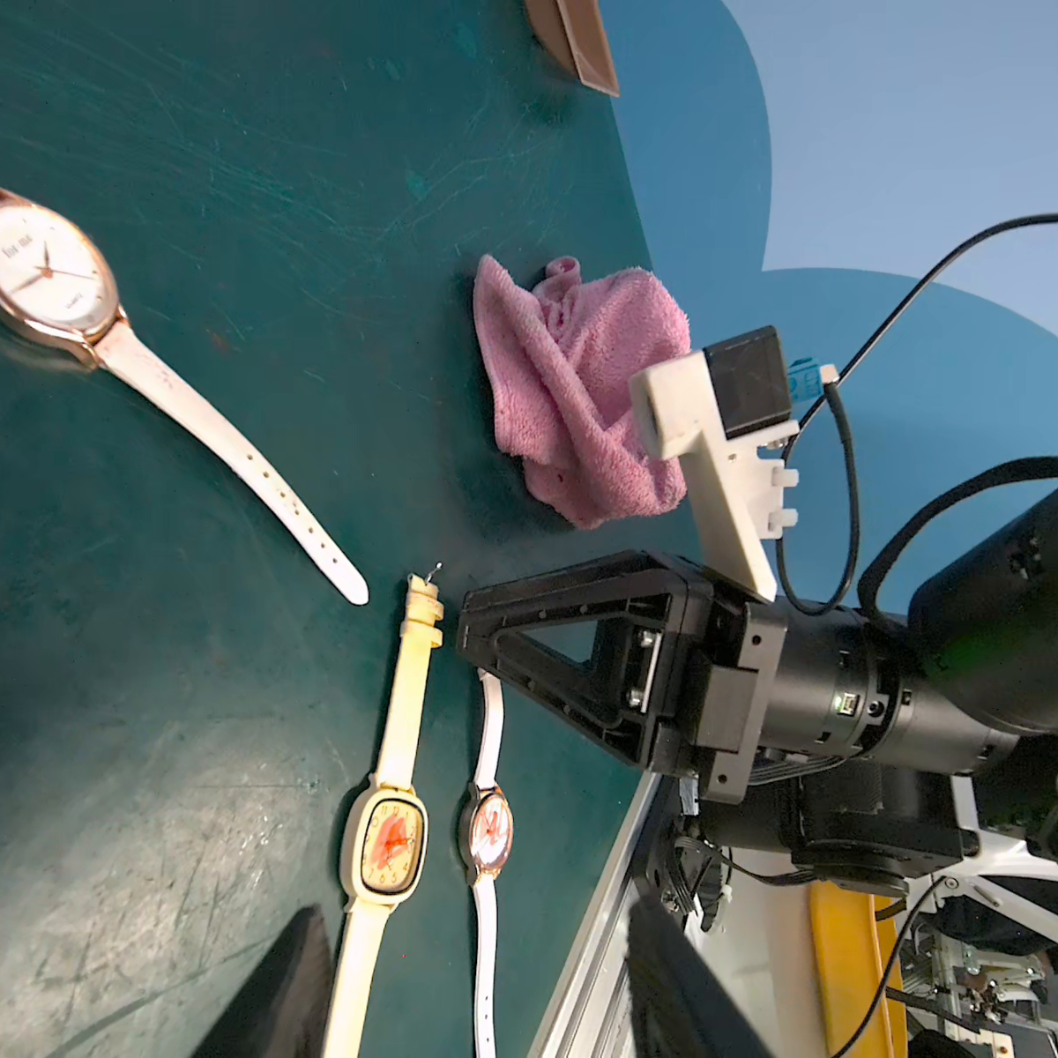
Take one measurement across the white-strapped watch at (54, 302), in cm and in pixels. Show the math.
True size ≈ 2.7 cm
Endpoints: (22, 335), (102, 255)
Apparent size = √((102 − 22)² + (335 − 255)²) = 113 px
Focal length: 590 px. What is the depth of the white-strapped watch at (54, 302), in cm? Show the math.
Depth = focal length × true size ÷ apparent size = 590 × 2.7 ÷ 113 = 14.1 cm
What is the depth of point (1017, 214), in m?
0.436
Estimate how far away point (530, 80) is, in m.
0.367
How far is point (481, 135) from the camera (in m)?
0.314
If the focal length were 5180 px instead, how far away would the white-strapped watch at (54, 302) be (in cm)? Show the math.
Depth = focal length × true size ÷ apparent size = 5180 × 2.7 ÷ 113 = 123.8 cm
